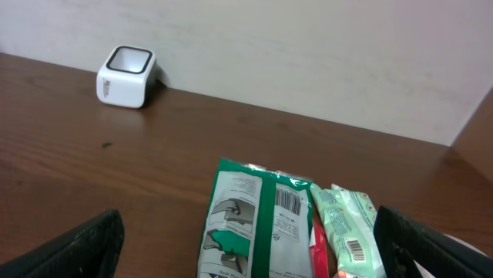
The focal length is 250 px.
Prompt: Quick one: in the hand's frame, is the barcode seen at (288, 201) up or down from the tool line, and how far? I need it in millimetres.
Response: The up/down offset of the barcode seen at (288, 201) from the tool axis, in the gripper frame, is 140 mm down.

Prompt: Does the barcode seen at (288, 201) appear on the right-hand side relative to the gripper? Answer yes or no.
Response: Yes

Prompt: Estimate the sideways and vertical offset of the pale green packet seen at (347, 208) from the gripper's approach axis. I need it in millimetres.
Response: Go 134 mm to the right and 150 mm down.

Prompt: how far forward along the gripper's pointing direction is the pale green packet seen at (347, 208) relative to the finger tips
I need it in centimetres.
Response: 18.9 cm or so.

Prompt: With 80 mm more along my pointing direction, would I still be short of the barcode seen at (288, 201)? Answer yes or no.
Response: Yes

